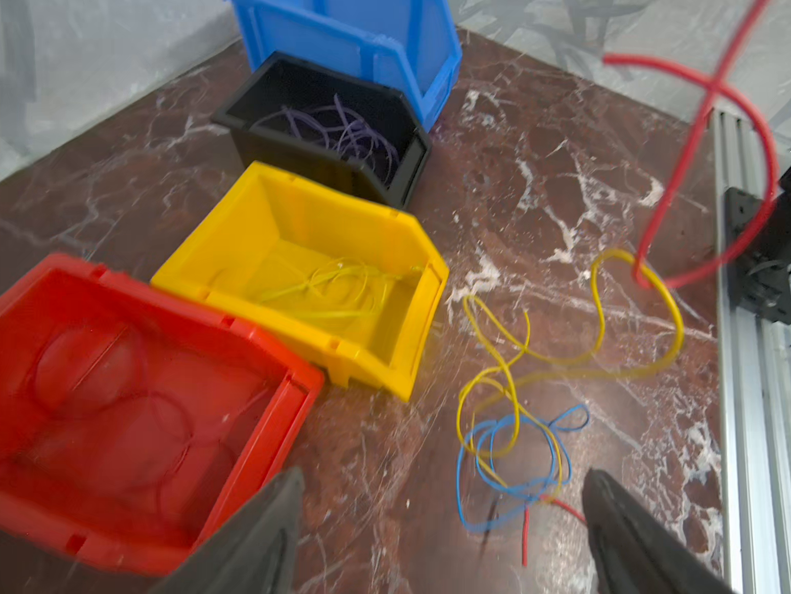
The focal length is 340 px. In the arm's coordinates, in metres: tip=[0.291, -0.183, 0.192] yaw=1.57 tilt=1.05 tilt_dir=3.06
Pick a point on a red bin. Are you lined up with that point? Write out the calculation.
Red bin: pixel (130, 403)
Where the gripper would land if lowered straight down: (404, 515)
Offset right in the picture ≈ -0.205 m
Offset up in the picture ≈ 0.065 m
Picture right, in the arm's axes = (cos(yaw), sin(yaw)) = (cos(1.57), sin(1.57)) = (0.001, 1.000)
Picture up, in the arm's axes = (-sin(yaw), cos(yaw)) = (-1.000, 0.001)
Move = offset right × picture right + offset up × picture up = -0.205 × (0.001, 1.000) + 0.065 × (-1.000, 0.001) = (-0.065, -0.205) m
Target = tip + move = (0.291, -0.183) + (-0.065, -0.205) = (0.226, -0.388) m
Length of the move = √((-0.065)² + (-0.205)²) = 0.215 m
Lined up (within 0.02 m)? 0.215 ≥ 0.02, so no
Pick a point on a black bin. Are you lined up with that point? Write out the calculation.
Black bin: pixel (290, 84)
Where the gripper would land if lowered straight down: (404, 515)
Offset right in the picture ≈ -0.149 m
Offset up in the picture ≈ 0.374 m
Picture right, in the arm's axes = (cos(yaw), sin(yaw)) = (cos(1.57), sin(1.57)) = (0.001, 1.000)
Picture up, in the arm's axes = (-sin(yaw), cos(yaw)) = (-1.000, 0.001)
Move = offset right × picture right + offset up × picture up = -0.149 × (0.001, 1.000) + 0.374 × (-1.000, 0.001) = (-0.374, -0.149) m
Target = tip + move = (0.291, -0.183) + (-0.374, -0.149) = (-0.083, -0.332) m
Length of the move = √((-0.374)² + (-0.149)²) = 0.403 m
Lined up (within 0.02 m)? 0.403 ≥ 0.02, so no
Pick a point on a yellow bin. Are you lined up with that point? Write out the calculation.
Yellow bin: pixel (304, 259)
Where the gripper would land if lowered straight down: (404, 515)
Offset right in the picture ≈ -0.110 m
Offset up in the picture ≈ 0.201 m
Picture right, in the arm's axes = (cos(yaw), sin(yaw)) = (cos(1.57), sin(1.57)) = (0.001, 1.000)
Picture up, in the arm's axes = (-sin(yaw), cos(yaw)) = (-1.000, 0.001)
Move = offset right × picture right + offset up × picture up = -0.110 × (0.001, 1.000) + 0.201 × (-1.000, 0.001) = (-0.201, -0.110) m
Target = tip + move = (0.291, -0.183) + (-0.201, -0.110) = (0.090, -0.293) m
Length of the move = √((-0.201)² + (-0.110)²) = 0.229 m
Lined up (within 0.02 m)? 0.229 ≥ 0.02, so no
